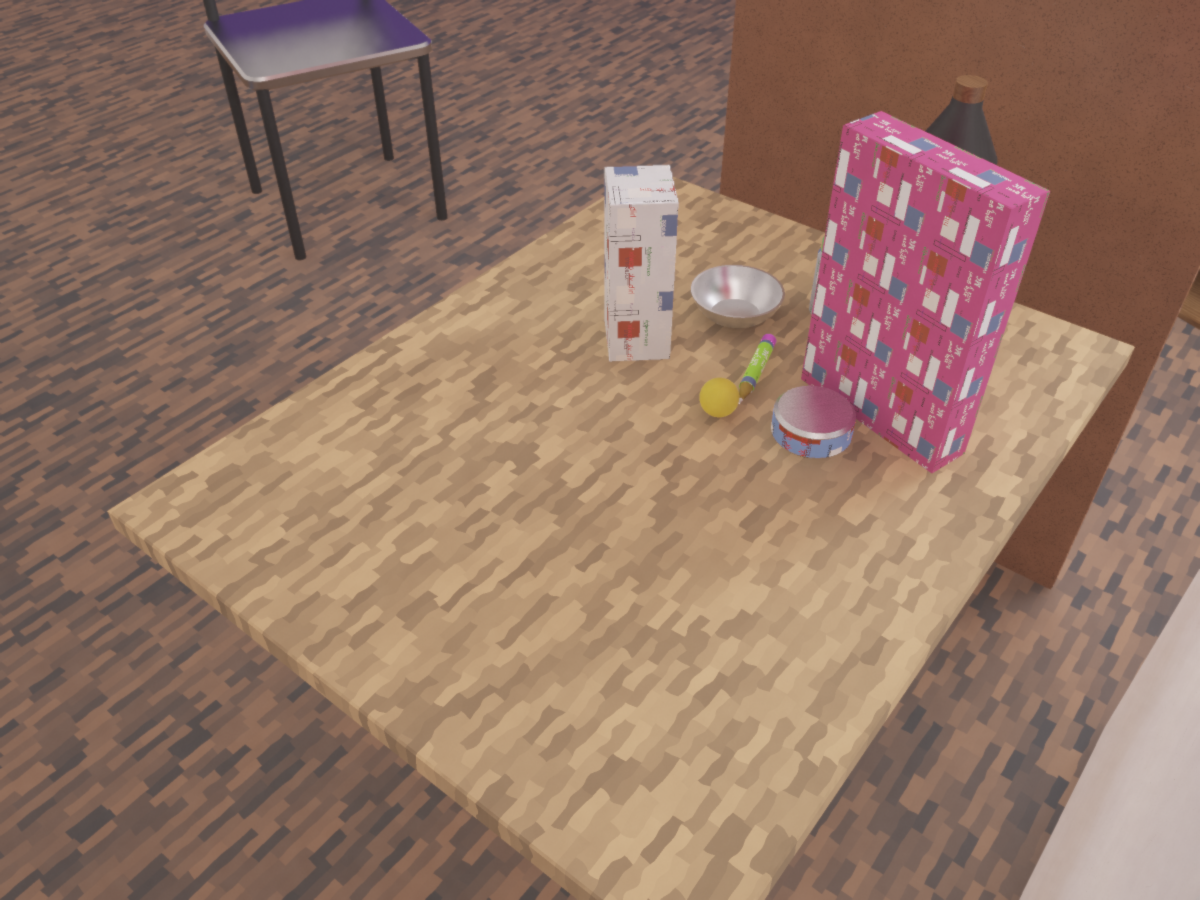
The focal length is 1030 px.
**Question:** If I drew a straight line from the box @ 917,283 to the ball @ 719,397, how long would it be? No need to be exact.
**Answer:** About 23 centimetres.

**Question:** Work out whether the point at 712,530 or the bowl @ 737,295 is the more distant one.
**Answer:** The bowl @ 737,295.

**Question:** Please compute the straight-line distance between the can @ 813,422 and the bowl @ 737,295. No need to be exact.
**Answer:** About 28 centimetres.

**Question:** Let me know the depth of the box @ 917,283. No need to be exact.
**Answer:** About 97 centimetres.

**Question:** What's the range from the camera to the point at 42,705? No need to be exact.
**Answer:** About 161 centimetres.

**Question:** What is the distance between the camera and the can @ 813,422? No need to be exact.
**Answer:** About 106 centimetres.

